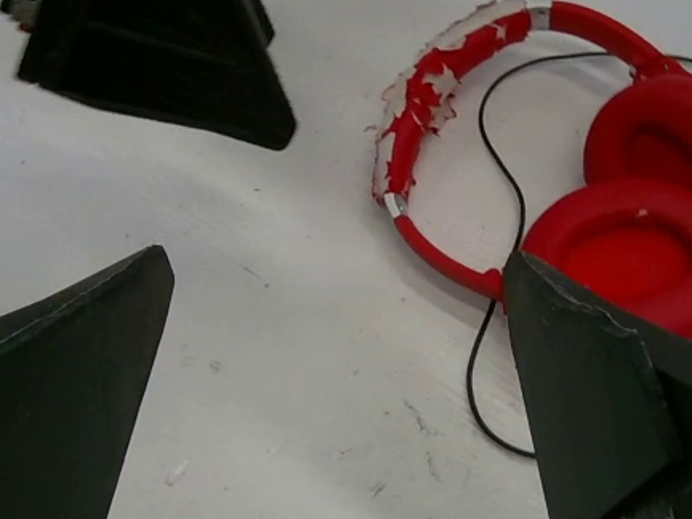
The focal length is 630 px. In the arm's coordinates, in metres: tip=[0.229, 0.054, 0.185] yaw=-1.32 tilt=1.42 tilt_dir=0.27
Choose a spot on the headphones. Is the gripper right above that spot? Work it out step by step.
Headphones: pixel (673, 212)
Spot straight below the gripper: (378, 414)
Error right in the image ≈ 0.130 m
Error up in the image ≈ 0.069 m
Image right, in the arm's axes = (cos(yaw), sin(yaw)) = (cos(-1.32), sin(-1.32)) = (0.248, -0.969)
Image up, in the arm's axes = (-sin(yaw), cos(yaw)) = (0.969, 0.248)
Move = error right × image right + error up × image up = 0.130 × (0.248, -0.969) + 0.069 × (0.969, 0.248) = (0.099, -0.109) m
Goal = tip + move = (0.229, 0.054) + (0.099, -0.109) = (0.328, -0.055) m
Length of the move = √(0.099² + (-0.109)²) = 0.147 m
Lined up (within 0.02 m)? 0.147 ≥ 0.02, so no
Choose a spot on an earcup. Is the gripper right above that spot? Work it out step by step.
Earcup: pixel (641, 242)
Spot straight below the gripper: (378, 414)
Error right in the image ≈ 0.117 m
Error up in the image ≈ 0.059 m
Image right, in the arm's axes = (cos(yaw), sin(yaw)) = (cos(-1.32), sin(-1.32)) = (0.248, -0.969)
Image up, in the arm's axes = (-sin(yaw), cos(yaw)) = (0.969, 0.248)
Move = error right × image right + error up × image up = 0.117 × (0.248, -0.969) + 0.059 × (0.969, 0.248) = (0.086, -0.099) m
Goal = tip + move = (0.229, 0.054) + (0.086, -0.099) = (0.315, -0.045) m
Length of the move = √(0.086² + (-0.099)²) = 0.131 m
Lined up (within 0.02 m)? 0.131 ≥ 0.02, so no
